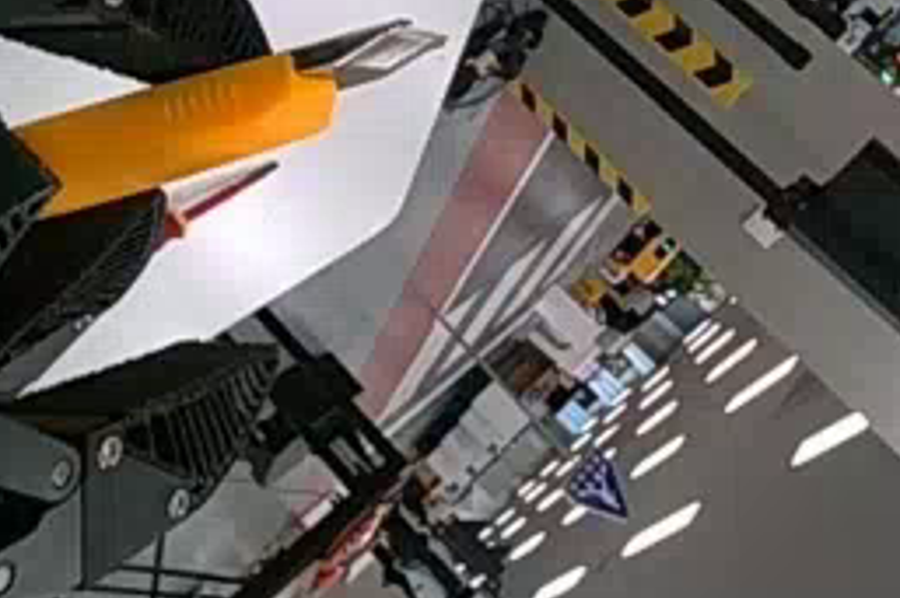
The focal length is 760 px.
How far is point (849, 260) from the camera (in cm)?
174.6
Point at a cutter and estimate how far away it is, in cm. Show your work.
Location: (197, 124)
Endpoints: (225, 71), (250, 155)
Apparent size = √((250 - 225)² + (155 - 71)²) = 88 px
Physical size ≈ 1.8 cm
Distance from the camera = focal length · physical size / apparent size = 760 · 1.8 / 88 = 15.5 cm
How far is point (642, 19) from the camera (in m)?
2.669
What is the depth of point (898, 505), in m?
3.890
